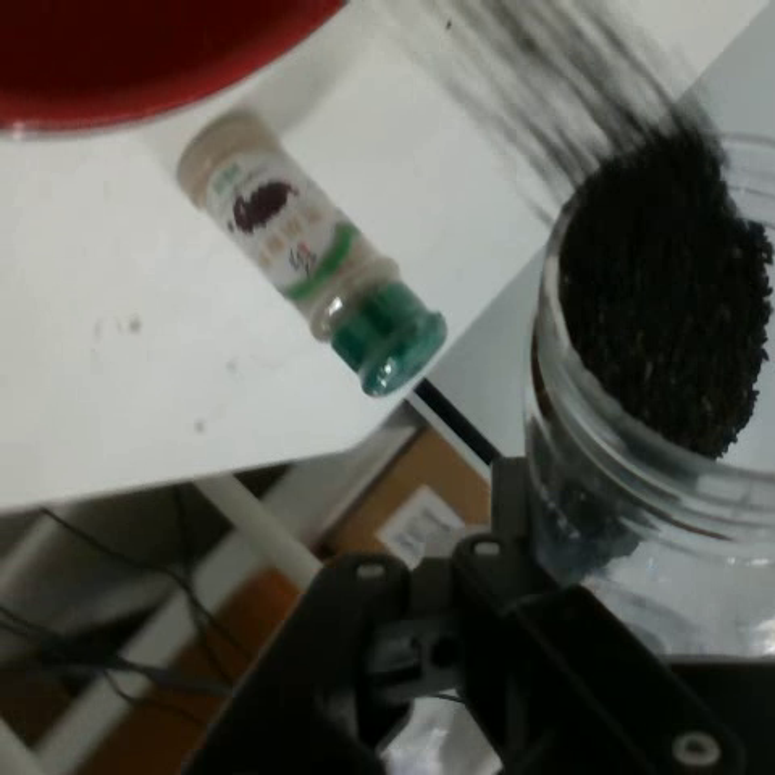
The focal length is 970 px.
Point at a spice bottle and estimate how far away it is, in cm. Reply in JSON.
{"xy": [238, 176], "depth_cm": 33.0}
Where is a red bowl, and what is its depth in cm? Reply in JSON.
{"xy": [84, 63], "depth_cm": 19.5}
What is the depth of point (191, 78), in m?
0.211
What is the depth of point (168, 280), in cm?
38.6
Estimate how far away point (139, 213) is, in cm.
33.9
